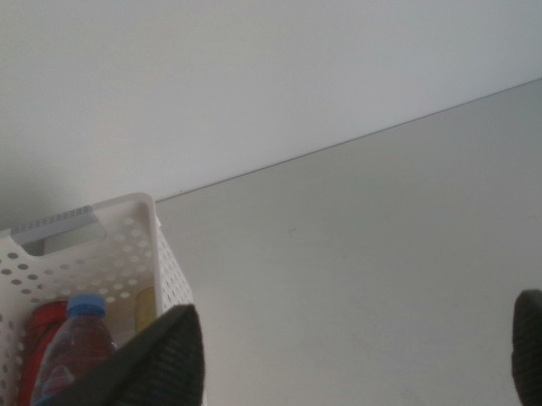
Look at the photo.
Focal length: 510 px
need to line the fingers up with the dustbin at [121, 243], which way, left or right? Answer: left
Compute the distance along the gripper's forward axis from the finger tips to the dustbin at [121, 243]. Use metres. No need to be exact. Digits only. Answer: 0.35
